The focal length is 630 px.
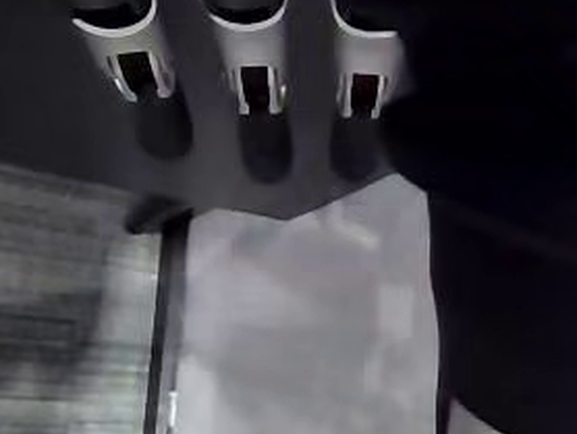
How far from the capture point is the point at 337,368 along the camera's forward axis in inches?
15.27

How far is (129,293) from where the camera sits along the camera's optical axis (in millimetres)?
694

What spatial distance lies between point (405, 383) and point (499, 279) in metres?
0.283

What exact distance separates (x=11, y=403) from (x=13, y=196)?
19.9 centimetres

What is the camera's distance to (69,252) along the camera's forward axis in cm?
67.2

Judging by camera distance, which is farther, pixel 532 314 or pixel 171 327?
pixel 171 327

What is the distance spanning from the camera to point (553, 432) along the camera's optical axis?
0.184 ft

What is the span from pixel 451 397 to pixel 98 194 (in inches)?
26.42

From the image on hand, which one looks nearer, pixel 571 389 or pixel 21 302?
pixel 571 389

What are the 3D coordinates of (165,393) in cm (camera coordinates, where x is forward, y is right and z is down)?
(67.1, -12.8, 18.7)

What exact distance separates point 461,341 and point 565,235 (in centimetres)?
1.8

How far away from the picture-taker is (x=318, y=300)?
0.426m

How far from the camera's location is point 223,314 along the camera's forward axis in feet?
1.934

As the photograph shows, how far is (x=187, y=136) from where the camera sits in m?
0.145

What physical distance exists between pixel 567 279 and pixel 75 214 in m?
0.676

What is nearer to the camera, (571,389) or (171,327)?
(571,389)

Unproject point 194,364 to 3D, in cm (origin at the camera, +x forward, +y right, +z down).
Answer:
(63.7, -9.3, 14.9)

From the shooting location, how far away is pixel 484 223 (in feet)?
0.180

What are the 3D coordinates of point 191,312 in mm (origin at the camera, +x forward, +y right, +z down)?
(666, -99, 101)

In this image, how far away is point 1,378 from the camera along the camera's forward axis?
2.048 ft
